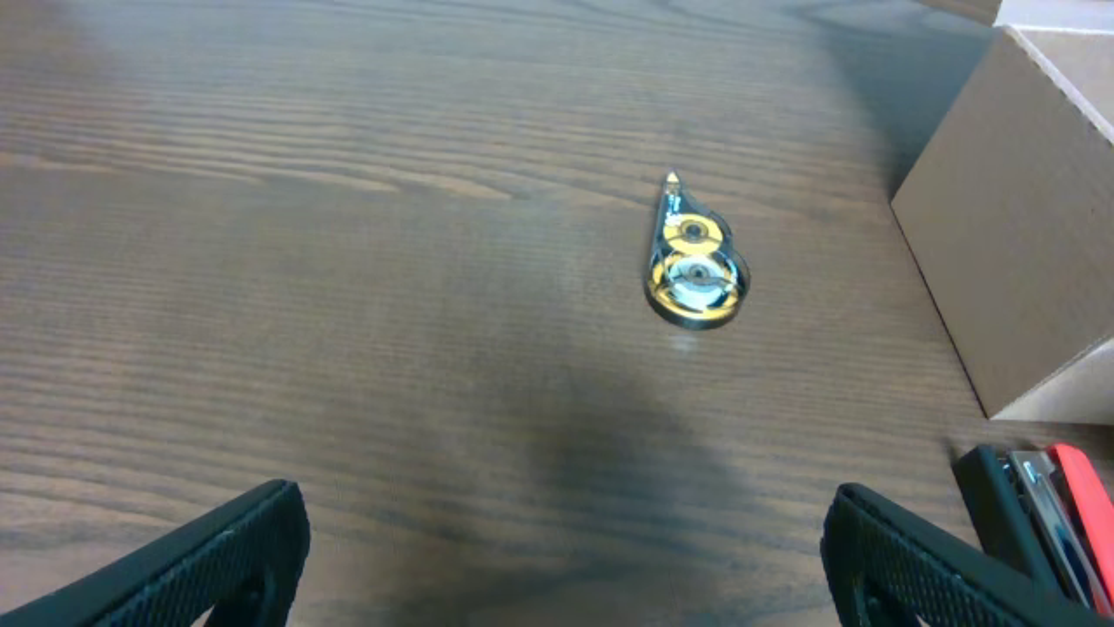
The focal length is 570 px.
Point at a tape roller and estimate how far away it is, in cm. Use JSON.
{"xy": [698, 277], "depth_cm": 25.8}
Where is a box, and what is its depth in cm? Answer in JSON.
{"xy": [1003, 201], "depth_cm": 22.5}
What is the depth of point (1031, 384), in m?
0.21
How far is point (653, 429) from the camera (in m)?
0.23
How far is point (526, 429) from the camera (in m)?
0.22
